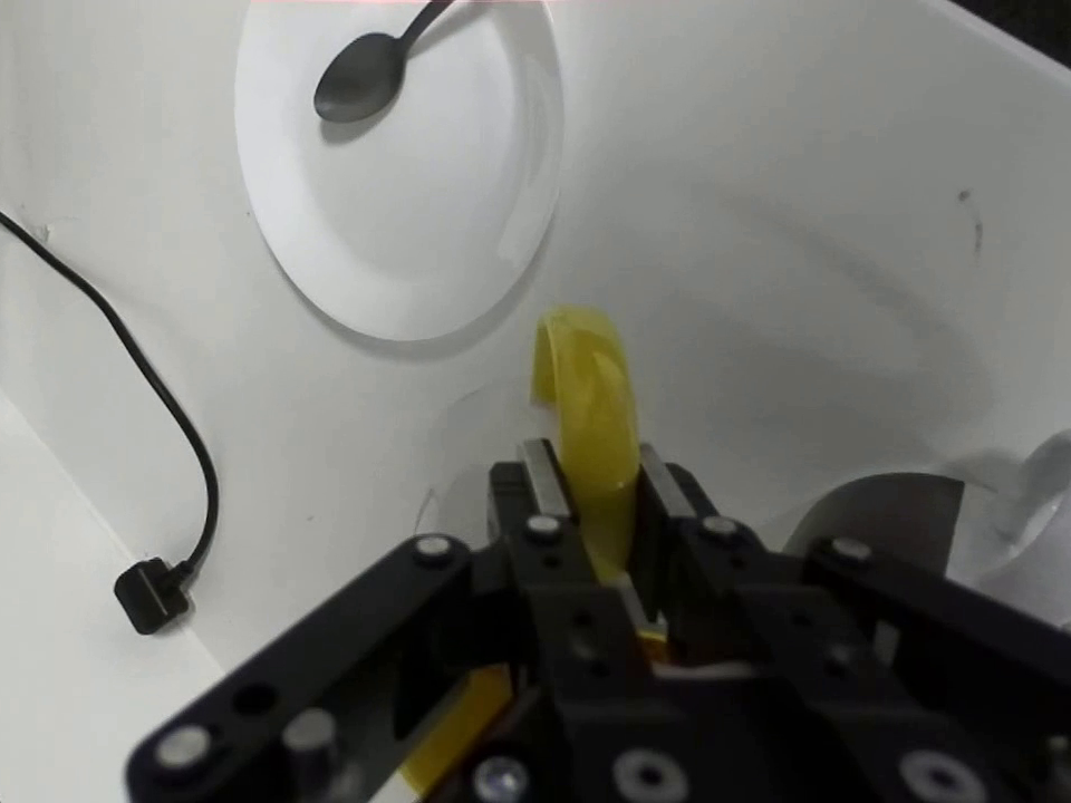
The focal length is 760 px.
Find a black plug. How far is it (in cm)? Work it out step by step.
Pixel: (152, 598)
Opposite edges: (125, 612), (185, 572)
Span in the image = √((185 − 125)² + (612 − 572)²) = 72 px
True span ≈ 5.3 cm
Distance = focal length × true span ÷ span in the image = 760 × 5.3 ÷ 72 = 55.9 cm
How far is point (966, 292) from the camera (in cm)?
24.1
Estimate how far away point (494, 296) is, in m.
0.33
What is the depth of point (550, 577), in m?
0.11
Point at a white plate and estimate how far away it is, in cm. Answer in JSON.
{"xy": [405, 199], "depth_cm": 35.4}
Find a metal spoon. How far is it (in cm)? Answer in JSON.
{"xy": [360, 81], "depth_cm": 33.7}
